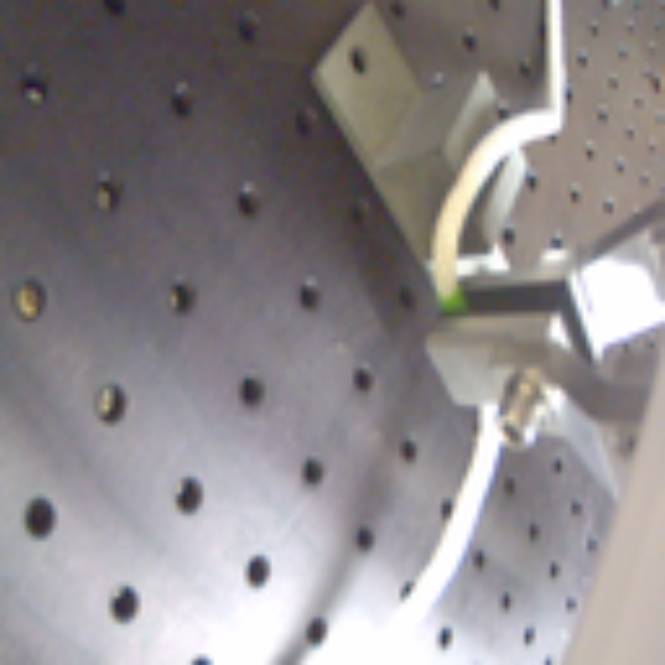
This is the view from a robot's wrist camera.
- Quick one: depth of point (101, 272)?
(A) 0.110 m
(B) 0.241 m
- A
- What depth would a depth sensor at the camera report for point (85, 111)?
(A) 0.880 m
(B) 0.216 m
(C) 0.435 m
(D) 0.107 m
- D
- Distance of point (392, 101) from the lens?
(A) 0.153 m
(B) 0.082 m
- A
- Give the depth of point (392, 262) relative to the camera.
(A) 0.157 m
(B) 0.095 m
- A
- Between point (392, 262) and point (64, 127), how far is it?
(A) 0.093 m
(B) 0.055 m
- A
